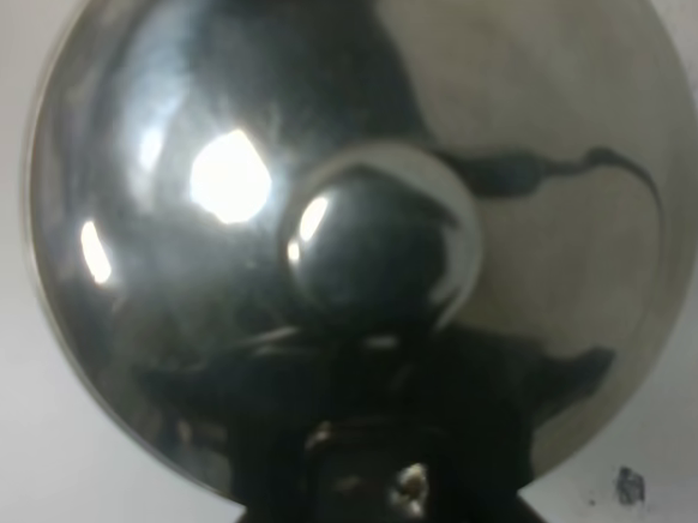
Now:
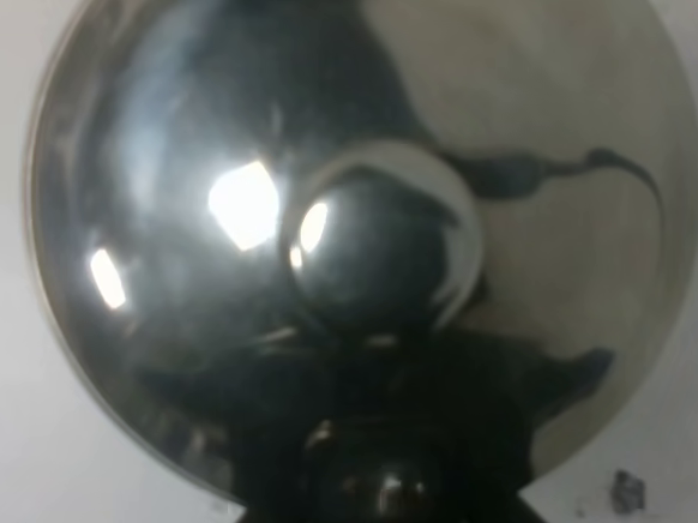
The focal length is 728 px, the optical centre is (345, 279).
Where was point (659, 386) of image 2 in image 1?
[649, 401]
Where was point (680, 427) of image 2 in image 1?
[667, 436]
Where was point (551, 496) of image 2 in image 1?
[560, 488]
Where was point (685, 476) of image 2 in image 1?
[671, 477]
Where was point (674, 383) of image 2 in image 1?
[662, 399]
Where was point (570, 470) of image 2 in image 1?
[576, 467]
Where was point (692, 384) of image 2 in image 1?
[677, 400]
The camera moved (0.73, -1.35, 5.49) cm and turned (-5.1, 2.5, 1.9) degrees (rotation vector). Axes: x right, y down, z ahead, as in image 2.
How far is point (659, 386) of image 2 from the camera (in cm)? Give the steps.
Match in image 1: (649, 401)
Lens distortion: small
Without the rotation = (649, 401) rotated by (5.1, -2.5, -1.9) degrees = (612, 324)
Shift in y = 324 − 386 = -62 px
Pixels from centre = 324 − 279 = 45 px
Depth = (focal length × move down − pixels from centre × move ahead) ÷ shift = (728 × (-1.35) − 45 × 5.49) ÷ (-62) = (-982.8 − 247.05) ÷ (-62) = -1229.85 ÷ (-62) = 19.8 cm
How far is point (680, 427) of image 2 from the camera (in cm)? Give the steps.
Match in image 1: (667, 436)
Lens distortion: small
Without the rotation = (667, 436) rotated by (5.1, -2.5, -1.9) degrees = (629, 357)
Shift in y = 357 − 427 = -70 px
Pixels from centre = 357 − 279 = 78 px
Depth = (focal length × move down − pixels from centre × move ahead) ÷ shift = (728 × (-1.35) − 78 × 5.49) ÷ (-70) = (-982.8 − 428.22) ÷ (-70) = -1411.02 ÷ (-70) = 20.2 cm
